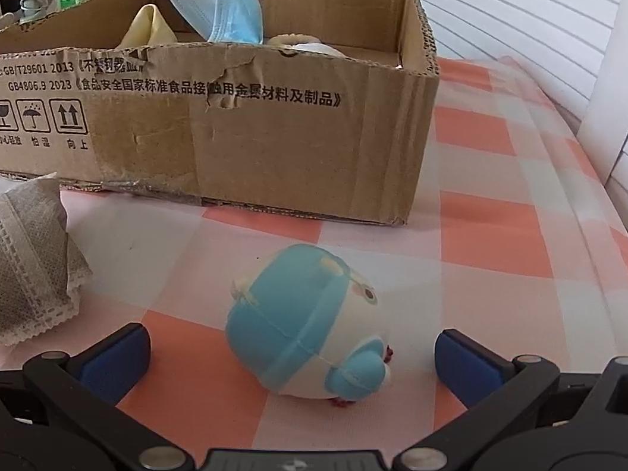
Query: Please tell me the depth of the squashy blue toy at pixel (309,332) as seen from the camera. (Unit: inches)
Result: 4.5
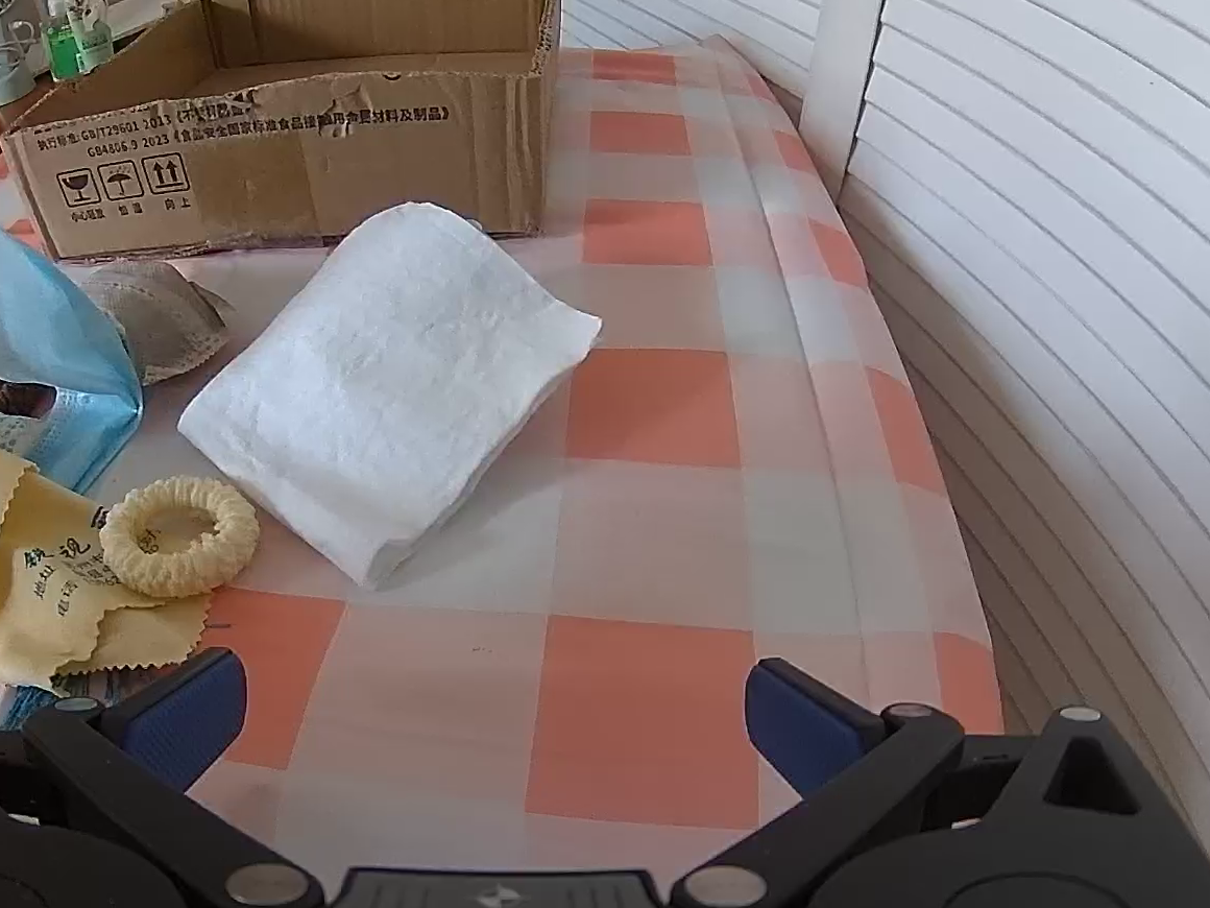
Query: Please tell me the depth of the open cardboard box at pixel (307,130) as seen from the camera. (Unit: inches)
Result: 11.3
